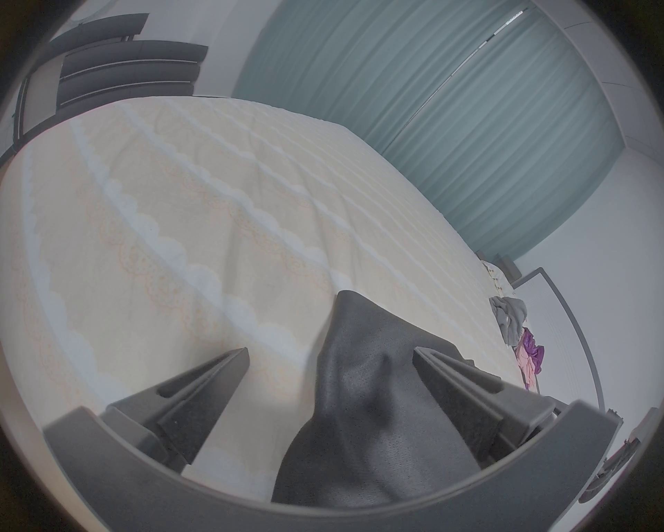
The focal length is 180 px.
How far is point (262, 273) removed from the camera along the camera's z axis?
0.12 m

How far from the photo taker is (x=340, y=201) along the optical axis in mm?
251

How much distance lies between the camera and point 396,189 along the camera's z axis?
0.57 meters

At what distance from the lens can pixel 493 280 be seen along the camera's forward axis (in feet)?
3.49

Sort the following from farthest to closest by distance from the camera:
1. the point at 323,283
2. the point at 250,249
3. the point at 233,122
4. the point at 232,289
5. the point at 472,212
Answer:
the point at 472,212 → the point at 233,122 → the point at 323,283 → the point at 250,249 → the point at 232,289

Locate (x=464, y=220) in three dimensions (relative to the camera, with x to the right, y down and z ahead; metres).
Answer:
(1.202, -0.411, 1.361)

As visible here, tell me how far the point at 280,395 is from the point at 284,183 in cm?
20.3

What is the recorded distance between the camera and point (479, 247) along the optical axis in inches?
56.75

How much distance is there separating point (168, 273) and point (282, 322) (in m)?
0.07

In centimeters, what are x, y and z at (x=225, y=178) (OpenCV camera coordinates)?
(-10.1, -8.4, 14.6)

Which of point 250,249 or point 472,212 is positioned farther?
point 472,212

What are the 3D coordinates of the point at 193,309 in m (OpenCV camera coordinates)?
(-0.074, 0.023, 0.080)

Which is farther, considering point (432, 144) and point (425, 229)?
point (432, 144)

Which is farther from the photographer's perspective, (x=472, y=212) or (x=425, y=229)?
(x=472, y=212)

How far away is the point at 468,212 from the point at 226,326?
1.83 meters

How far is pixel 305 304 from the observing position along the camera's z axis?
4.95 inches

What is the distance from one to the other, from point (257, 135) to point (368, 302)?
0.30 m

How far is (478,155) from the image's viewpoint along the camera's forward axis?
102.0 cm

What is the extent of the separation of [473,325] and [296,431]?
40.3 cm

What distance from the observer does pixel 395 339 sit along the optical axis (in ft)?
0.47

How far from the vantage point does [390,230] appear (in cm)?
29.8

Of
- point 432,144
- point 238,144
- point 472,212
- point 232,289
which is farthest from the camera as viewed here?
point 472,212

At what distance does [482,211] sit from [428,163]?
0.65 m
